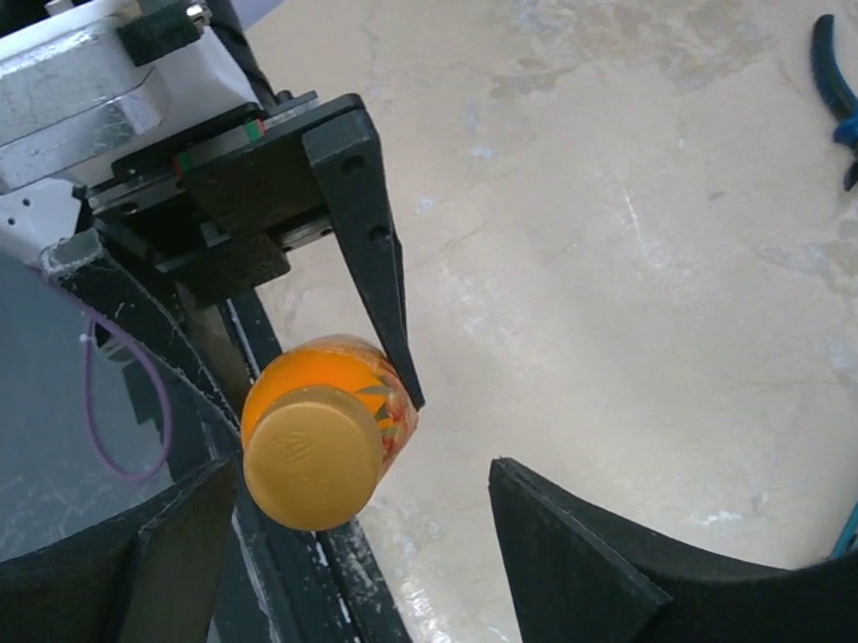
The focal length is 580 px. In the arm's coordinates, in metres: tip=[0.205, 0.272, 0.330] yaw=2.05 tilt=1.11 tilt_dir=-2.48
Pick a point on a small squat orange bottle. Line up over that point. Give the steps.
Small squat orange bottle: pixel (326, 411)
Going straight down, the gripper lands at: (387, 479)
Gap right in the image ≈ -0.014 m
Gap up in the image ≈ 0.017 m
Image right, in the arm's axes = (cos(yaw), sin(yaw)) = (cos(2.05), sin(2.05)) = (-0.461, 0.887)
Image up, in the arm's axes = (-sin(yaw), cos(yaw)) = (-0.887, -0.461)
Move = gap right × image right + gap up × image up = -0.014 × (-0.461, 0.887) + 0.017 × (-0.887, -0.461) = (-0.009, -0.020) m
Target = tip + move = (0.205, 0.272) + (-0.009, -0.020) = (0.196, 0.252) m
Distance to move = √((-0.009)² + (-0.020)²) = 0.022 m
Lined up before the move (within 0.02 m)? 0.022 ≥ 0.02, so no
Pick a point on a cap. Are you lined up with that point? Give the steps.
Cap: pixel (315, 452)
Going straight down, the gripper lands at: (387, 479)
Gap right in the image ≈ -0.018 m
Gap up in the image ≈ 0.007 m
Image right, in the arm's axes = (cos(yaw), sin(yaw)) = (cos(2.05), sin(2.05)) = (-0.461, 0.887)
Image up, in the arm's axes = (-sin(yaw), cos(yaw)) = (-0.887, -0.461)
Move = gap right × image right + gap up × image up = -0.018 × (-0.461, 0.887) + 0.007 × (-0.887, -0.461) = (0.002, -0.019) m
Target = tip + move = (0.205, 0.272) + (0.002, -0.019) = (0.207, 0.253) m
Distance to move = √(0.002² + (-0.019)²) = 0.019 m
Lined up (within 0.02 m)? 0.019 < 0.02, so yes
